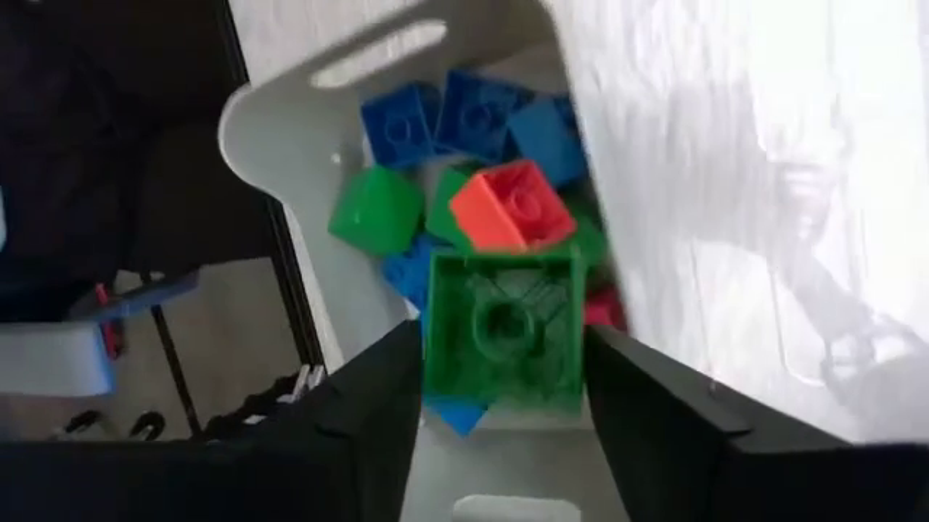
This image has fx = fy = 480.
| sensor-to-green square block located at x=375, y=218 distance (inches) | 8.4 |
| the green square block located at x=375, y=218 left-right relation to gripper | left |
